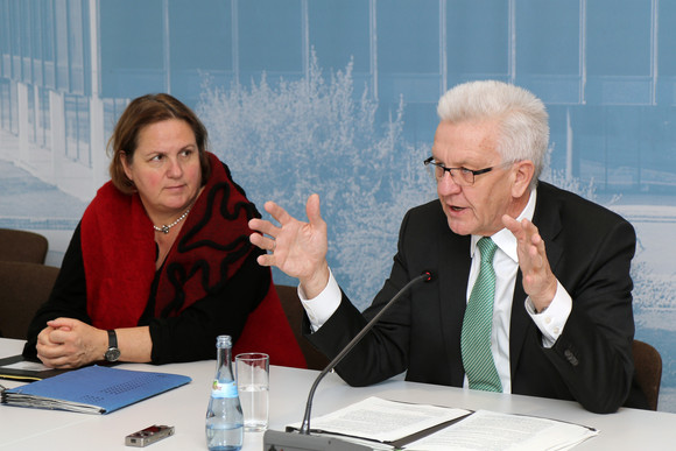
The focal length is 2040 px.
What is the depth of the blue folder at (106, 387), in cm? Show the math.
Edge pixels: (0, 402), (190, 378)
Real size ≈ 37.8 cm
Apparent size = √((190 - 0)² + (402 - 378)²) = 192 px
Depth = focal length × real size / apparent size = 2040 × 37.8 / 192 = 401.6 cm
